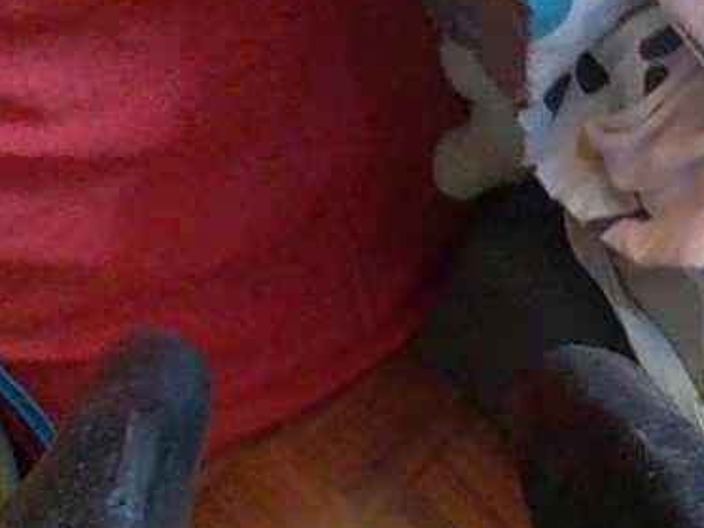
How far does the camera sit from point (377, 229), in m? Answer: 0.520 meters
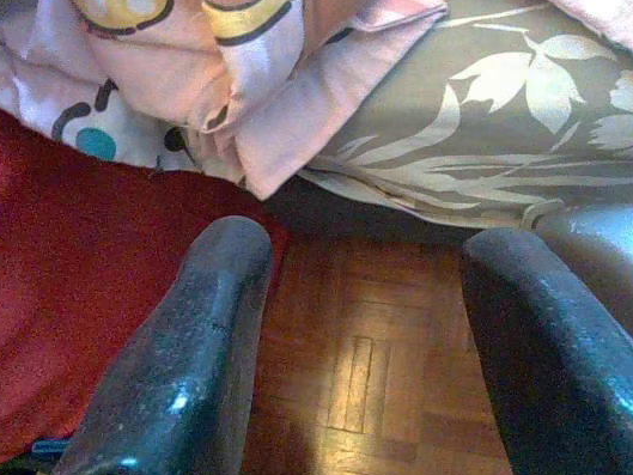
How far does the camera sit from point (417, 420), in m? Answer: 0.637 meters
